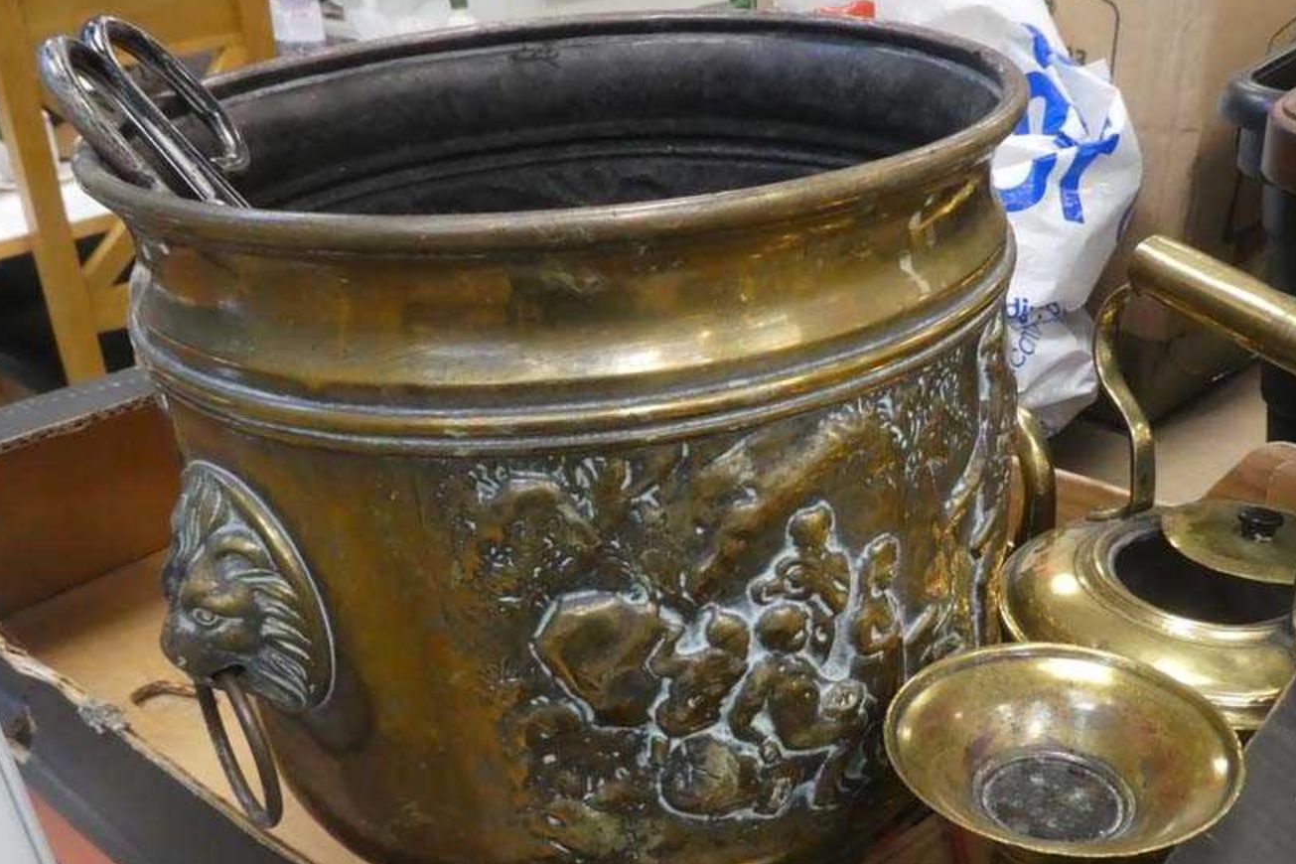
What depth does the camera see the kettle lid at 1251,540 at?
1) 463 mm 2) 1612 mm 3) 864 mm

3)

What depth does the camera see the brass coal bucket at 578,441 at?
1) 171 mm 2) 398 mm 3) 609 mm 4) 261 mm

3)

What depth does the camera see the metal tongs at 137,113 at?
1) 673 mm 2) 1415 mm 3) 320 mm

1)

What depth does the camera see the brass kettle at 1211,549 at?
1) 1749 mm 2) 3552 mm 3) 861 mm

3)

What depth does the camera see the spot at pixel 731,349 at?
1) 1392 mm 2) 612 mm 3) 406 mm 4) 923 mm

2)

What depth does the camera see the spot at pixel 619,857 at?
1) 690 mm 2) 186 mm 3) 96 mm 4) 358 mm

1)

